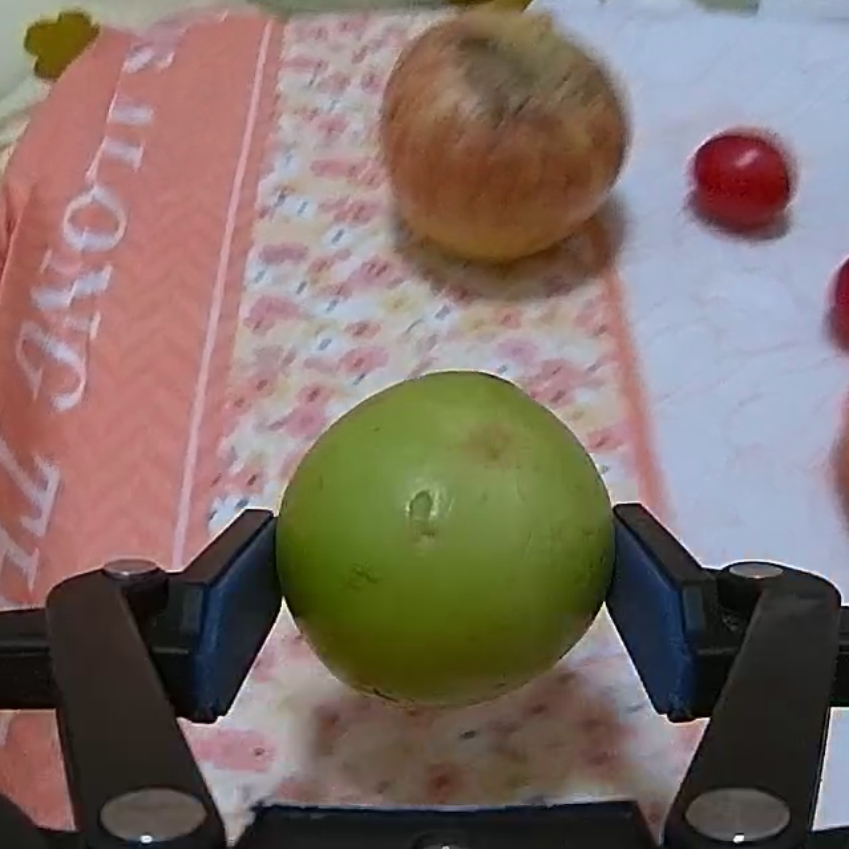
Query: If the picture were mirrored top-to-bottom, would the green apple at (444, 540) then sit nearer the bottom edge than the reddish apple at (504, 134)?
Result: no
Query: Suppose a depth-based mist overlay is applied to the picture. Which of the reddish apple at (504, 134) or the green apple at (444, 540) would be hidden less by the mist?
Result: the green apple
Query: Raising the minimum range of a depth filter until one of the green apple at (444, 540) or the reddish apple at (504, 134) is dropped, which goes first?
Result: the green apple
